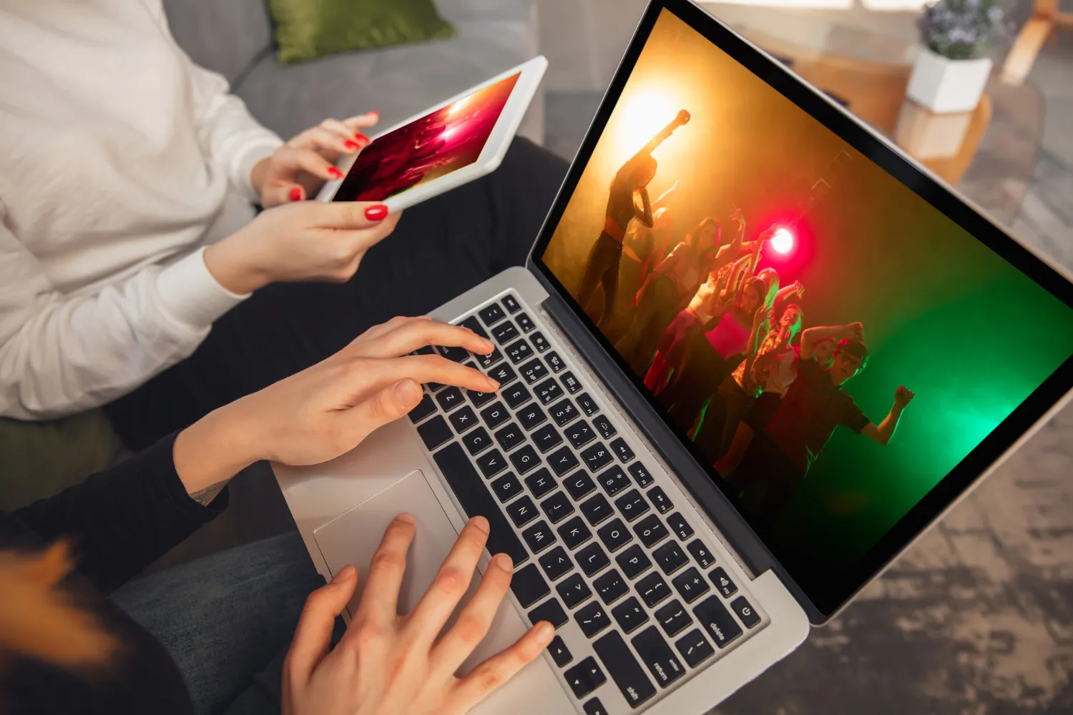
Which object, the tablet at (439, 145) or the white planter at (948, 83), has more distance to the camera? white planter
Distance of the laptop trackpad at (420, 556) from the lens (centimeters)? 40.7
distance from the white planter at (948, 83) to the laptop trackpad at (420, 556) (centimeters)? 80.9
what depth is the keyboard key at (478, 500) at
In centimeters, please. 42.2
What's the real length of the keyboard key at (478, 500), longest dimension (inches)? 3.5
